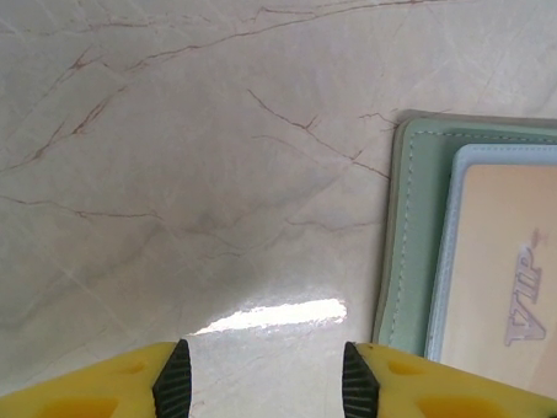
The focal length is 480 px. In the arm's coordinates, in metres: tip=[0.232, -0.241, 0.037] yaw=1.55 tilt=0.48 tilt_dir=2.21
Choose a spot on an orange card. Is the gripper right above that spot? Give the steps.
Orange card: pixel (521, 271)
Where the gripper would land: (231, 322)
Error right in the picture ≈ 0.089 m
Error up in the picture ≈ 0.001 m
Picture right, in the arm's axes = (cos(yaw), sin(yaw)) = (cos(1.55), sin(1.55)) = (0.021, 1.000)
Picture up, in the arm's axes = (-sin(yaw), cos(yaw)) = (-1.000, 0.021)
Move = error right · picture right + error up · picture up = 0.089 · (0.021, 1.000) + 0.001 · (-1.000, 0.021) = (0.001, 0.089) m
Target = tip + move = (0.232, -0.241) + (0.001, 0.089) = (0.233, -0.152) m
Distance to move = √(0.001² + 0.089²) = 0.089 m
Lined up (within 0.02 m)? 0.089 ≥ 0.02, so no
